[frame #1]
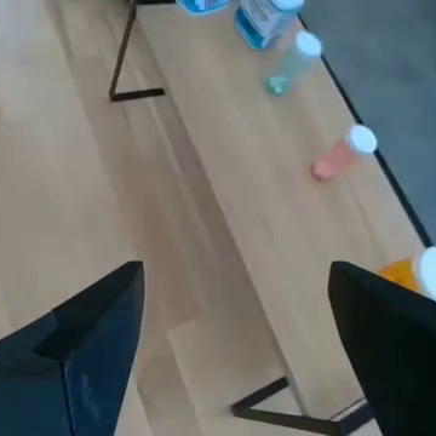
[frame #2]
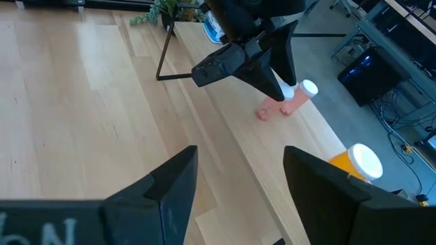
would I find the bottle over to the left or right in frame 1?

right

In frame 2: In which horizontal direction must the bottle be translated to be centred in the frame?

left

